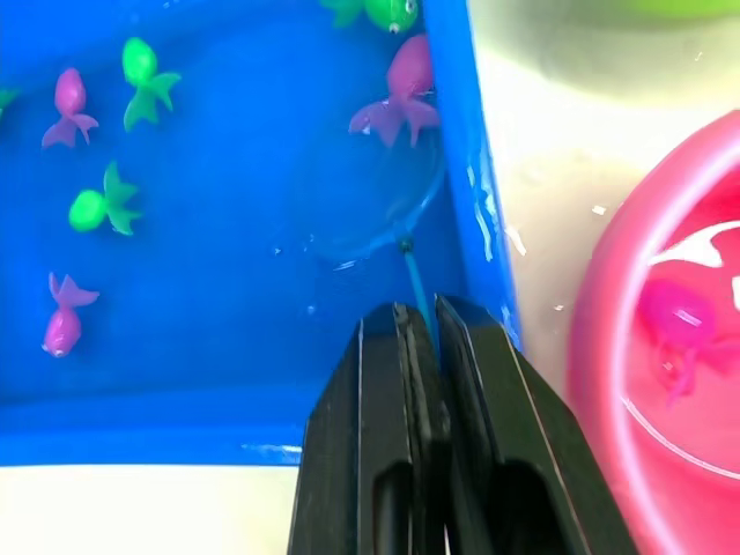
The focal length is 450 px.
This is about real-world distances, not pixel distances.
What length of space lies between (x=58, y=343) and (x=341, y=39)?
16.9cm

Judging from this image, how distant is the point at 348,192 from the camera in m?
0.16

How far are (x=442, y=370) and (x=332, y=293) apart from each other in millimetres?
90

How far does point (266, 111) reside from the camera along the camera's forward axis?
0.17 meters

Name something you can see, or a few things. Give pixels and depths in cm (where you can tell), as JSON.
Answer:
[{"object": "pink fish", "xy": [676, 324], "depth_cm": 13.8}, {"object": "pink bucket", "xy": [648, 290]}, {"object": "net hoop", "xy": [429, 197]}]

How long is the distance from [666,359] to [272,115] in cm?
15.9

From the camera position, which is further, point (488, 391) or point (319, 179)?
point (319, 179)

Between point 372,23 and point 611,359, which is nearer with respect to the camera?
point 611,359

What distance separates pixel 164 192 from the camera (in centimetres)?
18.4

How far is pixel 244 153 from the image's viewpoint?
17.5cm

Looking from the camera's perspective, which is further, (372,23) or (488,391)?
(372,23)

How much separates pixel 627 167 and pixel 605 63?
38mm

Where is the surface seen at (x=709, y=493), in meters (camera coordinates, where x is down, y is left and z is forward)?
(0.063, -0.098, 0.130)

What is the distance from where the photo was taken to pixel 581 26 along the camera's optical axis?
15.8 cm

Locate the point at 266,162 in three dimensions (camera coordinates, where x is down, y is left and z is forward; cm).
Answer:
(-4.3, 4.0, 17.2)

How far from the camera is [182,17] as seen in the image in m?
0.18

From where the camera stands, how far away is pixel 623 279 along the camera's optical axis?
9.1 centimetres

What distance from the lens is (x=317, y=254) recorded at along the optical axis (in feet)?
0.54
